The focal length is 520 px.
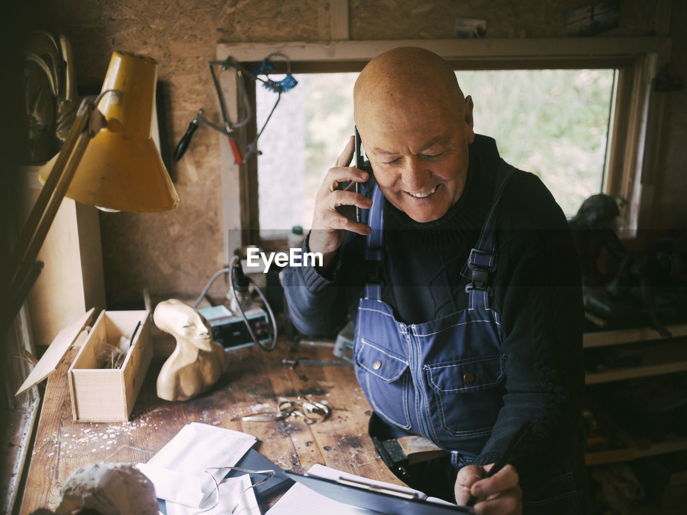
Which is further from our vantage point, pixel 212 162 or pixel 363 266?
pixel 212 162

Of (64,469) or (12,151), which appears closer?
(12,151)

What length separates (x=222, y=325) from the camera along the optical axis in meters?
1.76

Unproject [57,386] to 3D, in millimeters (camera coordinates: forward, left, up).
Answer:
(1511, 834, -377)

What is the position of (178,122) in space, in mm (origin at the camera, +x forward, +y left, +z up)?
(1954, 623, 509)

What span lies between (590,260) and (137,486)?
73.6 inches

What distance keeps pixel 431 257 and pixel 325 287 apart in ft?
0.93

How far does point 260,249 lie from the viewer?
86.5 inches

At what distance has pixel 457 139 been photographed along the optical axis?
3.76 ft

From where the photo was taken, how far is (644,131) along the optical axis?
2.27m

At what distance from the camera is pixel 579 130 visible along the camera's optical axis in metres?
2.41

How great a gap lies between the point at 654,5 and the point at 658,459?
1971 millimetres

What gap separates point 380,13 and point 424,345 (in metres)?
1.32

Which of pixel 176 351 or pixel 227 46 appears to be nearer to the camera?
pixel 176 351

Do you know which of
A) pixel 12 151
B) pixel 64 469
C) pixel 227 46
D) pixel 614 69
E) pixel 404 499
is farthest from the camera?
pixel 614 69

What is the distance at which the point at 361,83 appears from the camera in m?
1.13

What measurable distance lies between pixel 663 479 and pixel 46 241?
2669mm

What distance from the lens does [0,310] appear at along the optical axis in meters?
0.26

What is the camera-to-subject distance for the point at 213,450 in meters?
1.24

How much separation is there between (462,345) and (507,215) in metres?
0.33

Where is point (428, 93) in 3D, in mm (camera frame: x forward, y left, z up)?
(1074, -176, 340)

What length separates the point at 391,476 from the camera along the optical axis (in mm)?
1167

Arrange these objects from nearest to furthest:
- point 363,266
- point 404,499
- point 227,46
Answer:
point 404,499 → point 363,266 → point 227,46
